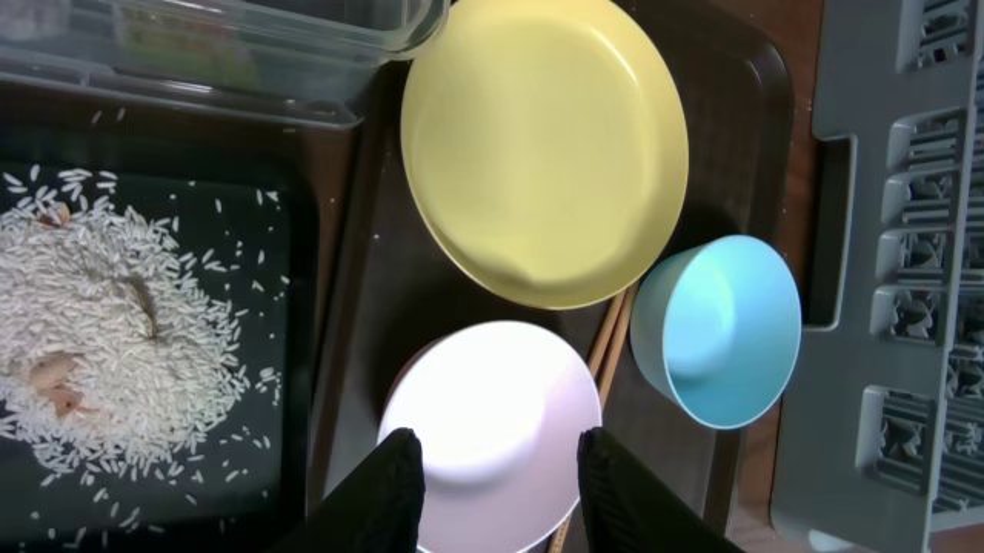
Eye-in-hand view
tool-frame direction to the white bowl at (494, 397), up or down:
down
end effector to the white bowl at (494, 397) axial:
15.8 cm
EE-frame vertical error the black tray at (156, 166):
2.0 cm up
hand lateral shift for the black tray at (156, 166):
15.0 cm to the left
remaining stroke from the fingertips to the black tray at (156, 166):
14.7 cm
